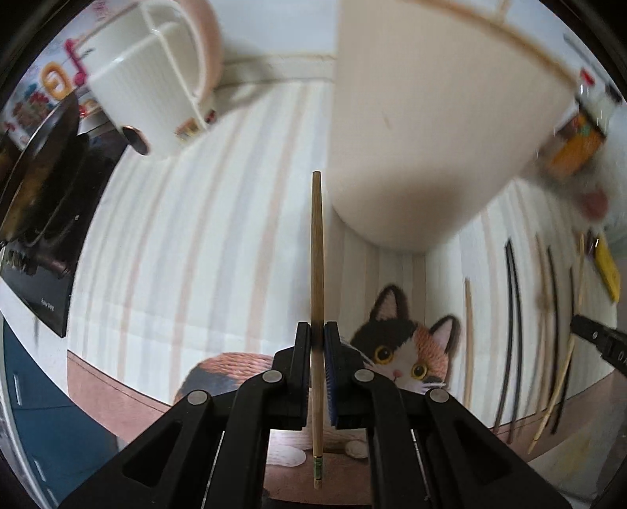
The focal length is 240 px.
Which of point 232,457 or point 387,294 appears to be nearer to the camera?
point 232,457

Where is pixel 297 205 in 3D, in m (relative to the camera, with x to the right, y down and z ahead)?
(-0.016, -0.051, 0.248)

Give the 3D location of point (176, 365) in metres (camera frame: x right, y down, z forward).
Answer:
(-0.137, 0.108, 0.193)

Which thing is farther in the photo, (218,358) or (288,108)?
(288,108)

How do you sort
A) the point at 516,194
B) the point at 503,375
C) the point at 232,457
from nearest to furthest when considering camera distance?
the point at 232,457, the point at 503,375, the point at 516,194

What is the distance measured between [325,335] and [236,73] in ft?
1.417

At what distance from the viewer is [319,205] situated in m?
0.140

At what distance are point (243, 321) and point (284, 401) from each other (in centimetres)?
15.3

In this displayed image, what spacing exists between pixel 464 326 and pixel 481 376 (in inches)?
2.41

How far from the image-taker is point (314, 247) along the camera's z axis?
0.135m

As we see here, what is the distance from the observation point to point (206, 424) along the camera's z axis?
0.172 feet

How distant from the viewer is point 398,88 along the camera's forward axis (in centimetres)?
8.8

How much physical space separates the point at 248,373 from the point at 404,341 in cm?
14.4

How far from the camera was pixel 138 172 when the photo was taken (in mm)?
279

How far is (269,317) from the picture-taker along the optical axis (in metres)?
0.209

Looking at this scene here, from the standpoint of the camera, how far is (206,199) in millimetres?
255

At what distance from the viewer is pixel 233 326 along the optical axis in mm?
207
